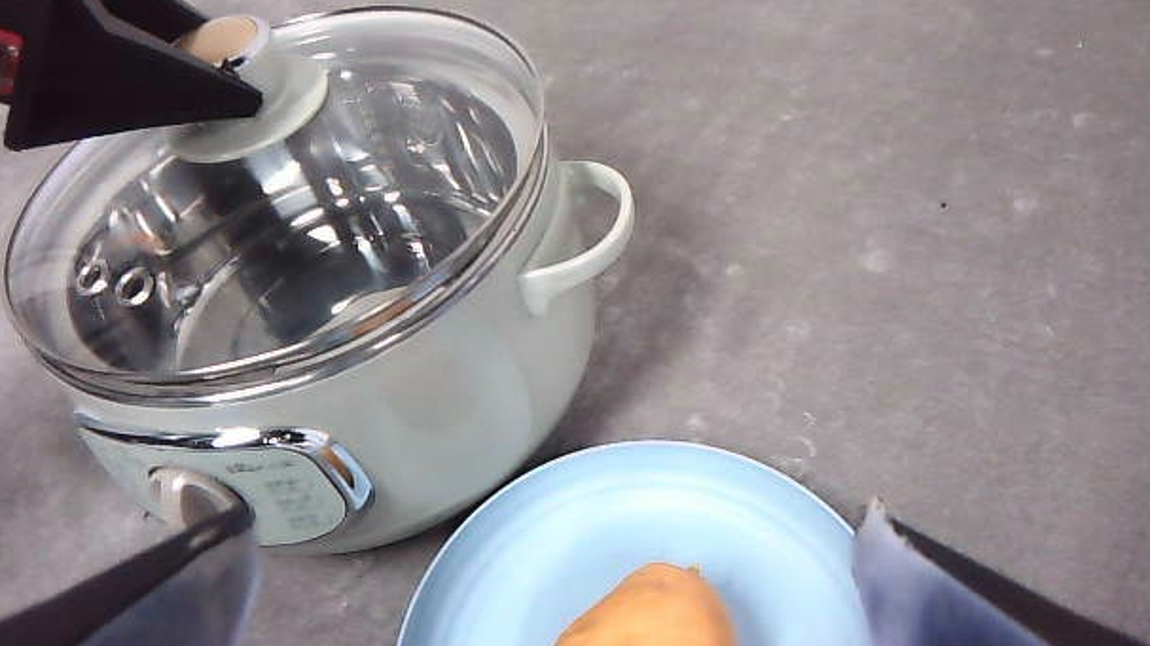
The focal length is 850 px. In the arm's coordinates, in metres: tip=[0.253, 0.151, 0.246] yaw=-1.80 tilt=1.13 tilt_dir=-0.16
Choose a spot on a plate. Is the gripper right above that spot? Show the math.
Plate: pixel (504, 595)
Going straight down, the gripper lands: below the image
Error right in the image ≈ -0.052 m
Error up in the image ≈ 0.110 m
Image right, in the arm's axes = (cos(yaw), sin(yaw)) = (cos(-1.80), sin(-1.80)) = (-0.227, -0.974)
Image up, in the arm's axes = (-sin(yaw), cos(yaw)) = (0.974, -0.227)
Move = error right × image right + error up × image up = -0.052 × (-0.227, -0.974) + 0.110 × (0.974, -0.227) = (0.119, 0.026) m
New position = tip + move = (0.253, 0.151) + (0.119, 0.026) = (0.372, 0.177) m
Distance to move = √(0.119² + 0.026²) = 0.122 m
Lined up (within 0.02 m)? 0.122 ≥ 0.02, so no
